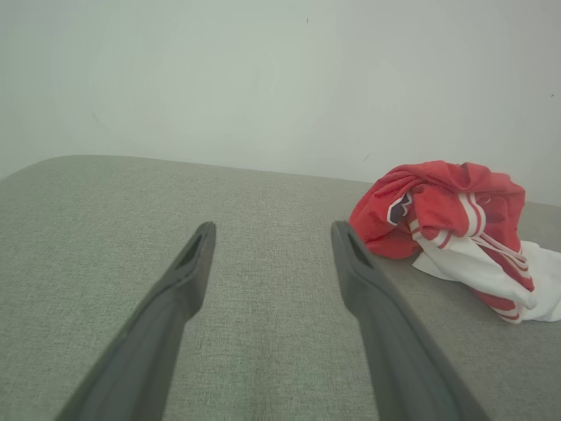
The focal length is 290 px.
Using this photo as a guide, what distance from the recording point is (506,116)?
645mm

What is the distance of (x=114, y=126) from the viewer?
0.60 metres

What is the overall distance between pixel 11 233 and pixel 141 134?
0.40 metres

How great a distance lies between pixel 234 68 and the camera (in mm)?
568

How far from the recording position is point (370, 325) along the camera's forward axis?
7.4cm

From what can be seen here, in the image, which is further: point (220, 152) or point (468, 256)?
point (220, 152)

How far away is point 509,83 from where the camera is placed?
0.61m

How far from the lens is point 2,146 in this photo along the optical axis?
59.7 centimetres

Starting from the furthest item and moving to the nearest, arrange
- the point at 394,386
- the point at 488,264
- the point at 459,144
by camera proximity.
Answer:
the point at 459,144 > the point at 488,264 > the point at 394,386

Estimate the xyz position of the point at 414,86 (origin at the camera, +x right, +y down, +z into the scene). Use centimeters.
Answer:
(27.8, -25.5, 60.6)

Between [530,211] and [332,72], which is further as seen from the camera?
[332,72]

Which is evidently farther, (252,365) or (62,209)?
(62,209)

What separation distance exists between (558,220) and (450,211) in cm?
40.7

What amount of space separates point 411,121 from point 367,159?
0.396ft

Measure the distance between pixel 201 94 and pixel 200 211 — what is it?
356 millimetres

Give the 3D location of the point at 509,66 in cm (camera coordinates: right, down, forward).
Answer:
(47.5, -29.8, 60.0)

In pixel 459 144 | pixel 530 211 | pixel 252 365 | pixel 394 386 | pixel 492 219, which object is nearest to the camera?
pixel 394 386

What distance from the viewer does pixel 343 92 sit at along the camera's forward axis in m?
0.60

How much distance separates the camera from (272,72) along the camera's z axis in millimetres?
576

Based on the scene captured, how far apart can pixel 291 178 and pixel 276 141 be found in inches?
7.68

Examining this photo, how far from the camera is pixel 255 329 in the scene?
0.685ft

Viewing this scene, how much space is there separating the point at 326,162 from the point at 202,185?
1.158 ft

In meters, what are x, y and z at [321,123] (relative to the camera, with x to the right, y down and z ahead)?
(0.088, -0.185, 0.626)
